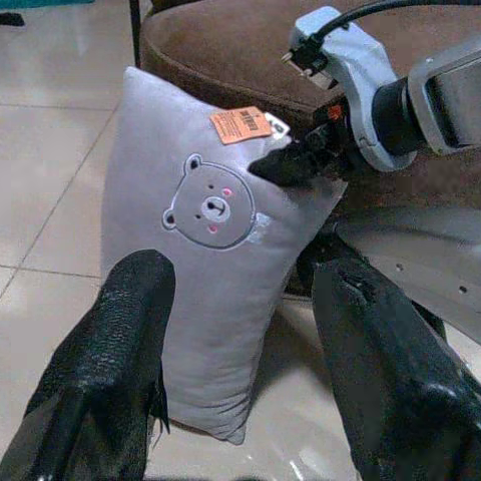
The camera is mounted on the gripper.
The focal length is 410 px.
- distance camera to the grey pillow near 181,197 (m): 0.394
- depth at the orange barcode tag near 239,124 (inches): 15.1
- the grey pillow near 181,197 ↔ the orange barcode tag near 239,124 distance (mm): 87
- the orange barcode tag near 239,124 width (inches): 1.9
